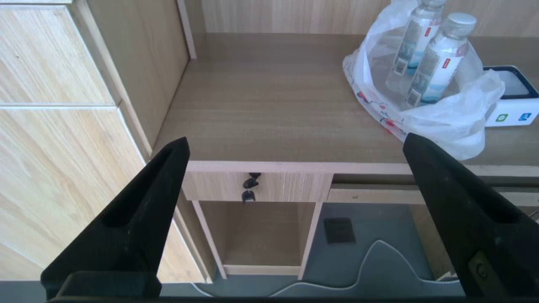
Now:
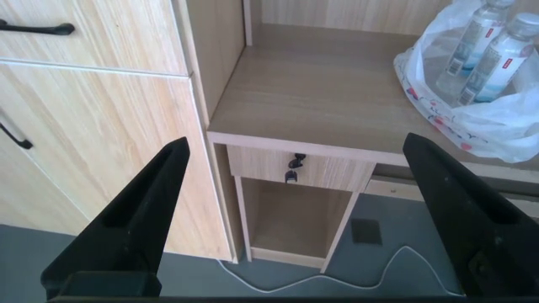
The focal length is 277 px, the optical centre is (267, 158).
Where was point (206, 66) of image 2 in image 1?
[138, 90]
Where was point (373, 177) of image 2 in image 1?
[334, 186]
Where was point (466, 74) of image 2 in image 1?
[411, 73]
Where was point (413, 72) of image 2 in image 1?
[360, 76]
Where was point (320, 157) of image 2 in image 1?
[276, 174]
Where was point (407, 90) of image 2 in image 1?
[357, 93]
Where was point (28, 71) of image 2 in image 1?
out of view
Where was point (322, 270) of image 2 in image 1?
[299, 277]
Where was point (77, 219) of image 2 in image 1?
[26, 265]
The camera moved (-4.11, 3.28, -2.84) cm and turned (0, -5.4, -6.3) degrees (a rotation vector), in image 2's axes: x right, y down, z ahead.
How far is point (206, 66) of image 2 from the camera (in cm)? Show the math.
Same point in image 1: (138, 90)
Lens distortion: small
Corrected for the turn = (138, 90) rotated by (0, 5.4, 6.3) degrees = (176, 81)
Parallax in x = 176 − 206 = -30 px
Pixels from centre = 176 − 267 = -91 px
Depth = (focal length × move right − pixels from centre × move ahead) ÷ parallax = (277 × (-4.11) − (-91) × (-2.84)) ÷ (-30) = (-1138.47 − 258.44) ÷ (-30) = -1396.91 ÷ (-30) = 46.6 cm
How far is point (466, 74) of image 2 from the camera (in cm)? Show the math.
Same point in image 1: (411, 73)
Lens distortion: small
Corrected for the turn = (411, 73) rotated by (0, 5.4, 6.3) degrees = (455, 87)
Parallax in y = 87 − 74 = 13 px
Pixels from centre = 87 − 158 = -71 px
Depth = (focal length × move down − pixels from centre × move ahead) ÷ parallax = (277 × 3.28 − (-71) × (-2.84)) ÷ 13 = (908.56 − 201.64) ÷ 13 = 706.92 ÷ 13 = 54.4 cm
